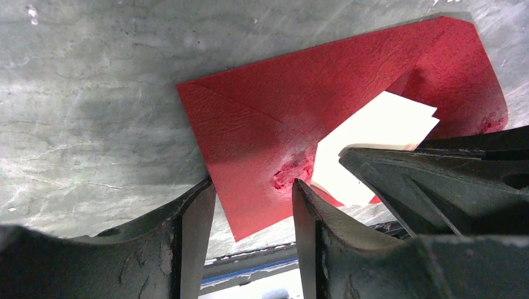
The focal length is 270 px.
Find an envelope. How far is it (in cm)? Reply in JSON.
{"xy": [265, 107], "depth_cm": 11.5}
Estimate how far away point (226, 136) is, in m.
0.120
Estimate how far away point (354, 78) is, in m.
0.120
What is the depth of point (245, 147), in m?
0.130
